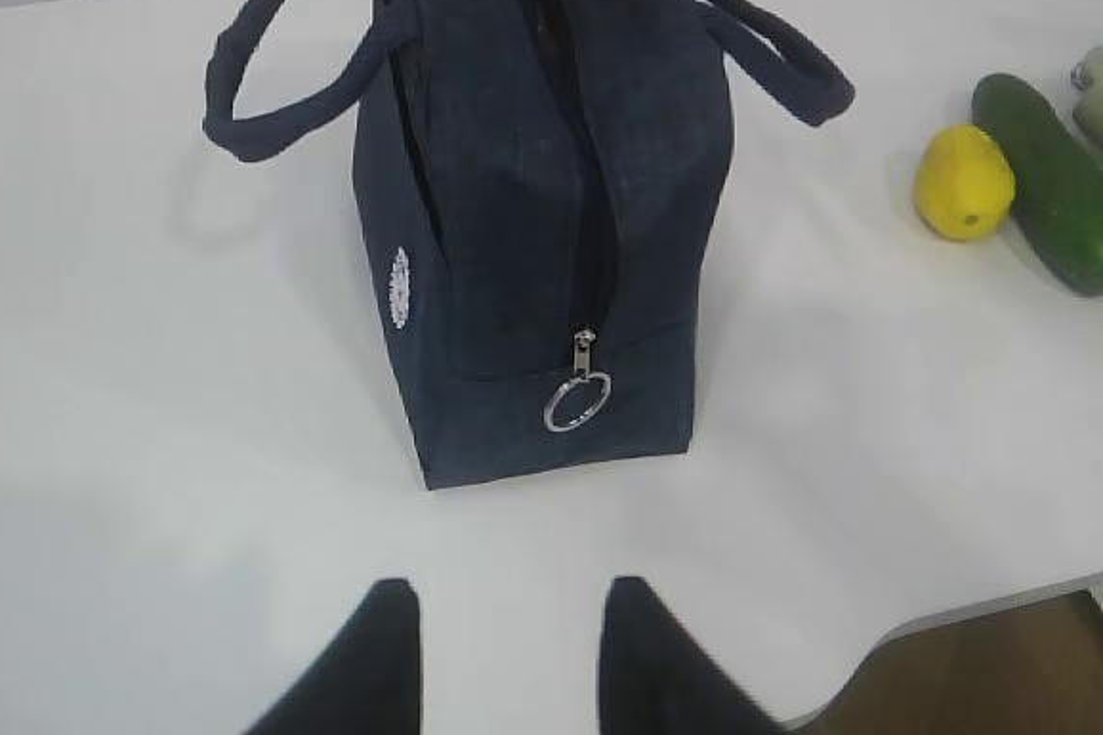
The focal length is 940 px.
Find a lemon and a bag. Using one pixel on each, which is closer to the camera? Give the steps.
Lemon: pixel (964, 176), depth ≈ 48.3 cm
Bag: pixel (541, 161), depth ≈ 29.6 cm
Comparison: 29.6 < 48.3
Answer: bag
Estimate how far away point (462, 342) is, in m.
0.35
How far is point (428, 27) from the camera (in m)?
0.31
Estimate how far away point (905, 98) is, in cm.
57.0
